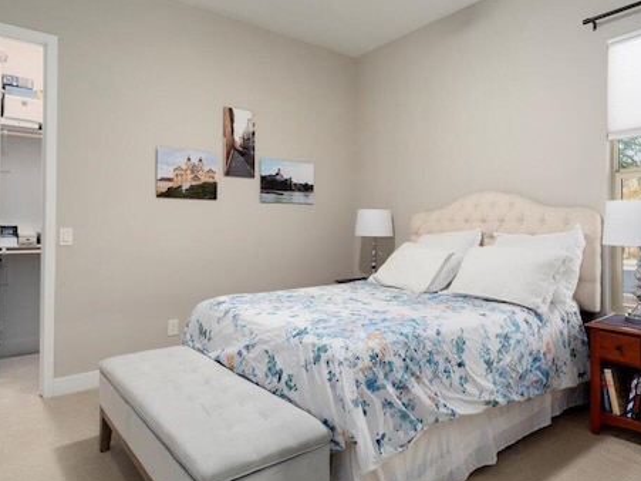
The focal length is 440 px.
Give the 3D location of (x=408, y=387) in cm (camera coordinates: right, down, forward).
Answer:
(36, 59, 179)

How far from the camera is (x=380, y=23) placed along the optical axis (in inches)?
156

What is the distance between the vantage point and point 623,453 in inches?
89.1

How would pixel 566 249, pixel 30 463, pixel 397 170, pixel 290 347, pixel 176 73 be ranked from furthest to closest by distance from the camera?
pixel 397 170 → pixel 176 73 → pixel 566 249 → pixel 30 463 → pixel 290 347

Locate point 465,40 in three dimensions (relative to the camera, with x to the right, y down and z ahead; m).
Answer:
(1.22, -1.67, 3.65)

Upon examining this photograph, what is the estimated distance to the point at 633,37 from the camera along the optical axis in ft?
8.76

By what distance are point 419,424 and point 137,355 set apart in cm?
152

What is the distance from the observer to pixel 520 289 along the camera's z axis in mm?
2511

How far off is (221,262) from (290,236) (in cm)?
75

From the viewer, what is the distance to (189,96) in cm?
373

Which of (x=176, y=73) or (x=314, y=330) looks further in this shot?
(x=176, y=73)

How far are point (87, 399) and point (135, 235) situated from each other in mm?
1201

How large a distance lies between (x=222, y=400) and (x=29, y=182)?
3.62 metres

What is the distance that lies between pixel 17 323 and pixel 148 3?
3073mm

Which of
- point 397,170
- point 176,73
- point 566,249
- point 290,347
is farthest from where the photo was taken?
point 397,170

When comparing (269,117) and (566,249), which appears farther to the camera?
(269,117)

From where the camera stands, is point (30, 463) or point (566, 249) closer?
point (30, 463)

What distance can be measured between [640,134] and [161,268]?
138 inches

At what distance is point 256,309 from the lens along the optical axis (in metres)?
2.40

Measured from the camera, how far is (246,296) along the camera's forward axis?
2.76 meters

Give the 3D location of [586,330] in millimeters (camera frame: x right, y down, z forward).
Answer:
(1628, 552, 2664)

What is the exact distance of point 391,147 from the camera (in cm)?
442

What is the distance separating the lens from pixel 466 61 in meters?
3.65
